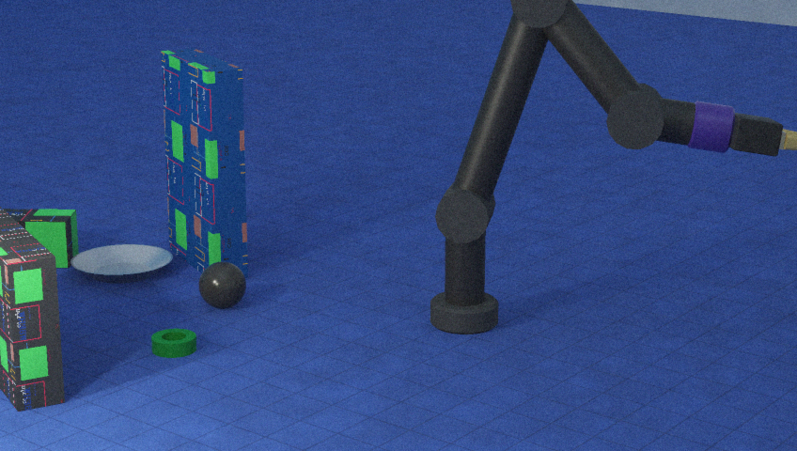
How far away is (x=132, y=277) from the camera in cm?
224.6

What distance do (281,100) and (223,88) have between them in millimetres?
1357

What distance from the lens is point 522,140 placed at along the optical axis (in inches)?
124.04

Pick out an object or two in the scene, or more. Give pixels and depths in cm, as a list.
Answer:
- plate (121,262): 234.0 cm
- box (205,159): 222.1 cm

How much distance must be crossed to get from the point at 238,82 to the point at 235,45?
2.094 m

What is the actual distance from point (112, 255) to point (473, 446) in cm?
85.1

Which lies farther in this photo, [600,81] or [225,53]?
[225,53]

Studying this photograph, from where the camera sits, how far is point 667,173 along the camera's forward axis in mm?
2891

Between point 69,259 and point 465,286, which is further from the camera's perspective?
point 69,259

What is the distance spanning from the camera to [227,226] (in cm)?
224.4

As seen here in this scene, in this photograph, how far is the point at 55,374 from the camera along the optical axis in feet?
5.939

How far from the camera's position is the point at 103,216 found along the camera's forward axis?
8.528 feet

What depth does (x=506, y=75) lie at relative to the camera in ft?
6.431

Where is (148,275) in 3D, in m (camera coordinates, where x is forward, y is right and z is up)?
(2.268, -0.373, -0.075)

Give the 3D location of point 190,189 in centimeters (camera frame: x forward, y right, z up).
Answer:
(229.6, -31.4, 5.5)

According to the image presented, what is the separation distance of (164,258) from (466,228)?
0.542 m

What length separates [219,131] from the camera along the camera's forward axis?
2.199 metres
